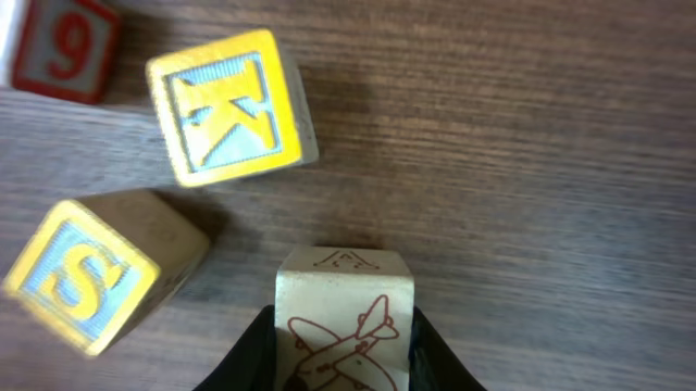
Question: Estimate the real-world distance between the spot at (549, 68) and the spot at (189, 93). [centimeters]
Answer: 10.3 centimeters

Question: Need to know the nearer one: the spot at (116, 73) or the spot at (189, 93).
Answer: the spot at (189, 93)

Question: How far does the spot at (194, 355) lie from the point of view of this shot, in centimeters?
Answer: 12.1 centimeters

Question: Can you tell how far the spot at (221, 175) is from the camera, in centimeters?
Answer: 8.2 centimeters

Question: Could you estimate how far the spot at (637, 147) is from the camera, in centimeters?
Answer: 10.8 centimeters

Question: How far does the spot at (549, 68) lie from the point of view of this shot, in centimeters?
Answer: 10.7 centimeters

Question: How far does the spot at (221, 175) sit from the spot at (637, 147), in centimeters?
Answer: 12.3 centimeters

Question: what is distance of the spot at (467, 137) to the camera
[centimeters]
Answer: 11.0 centimeters

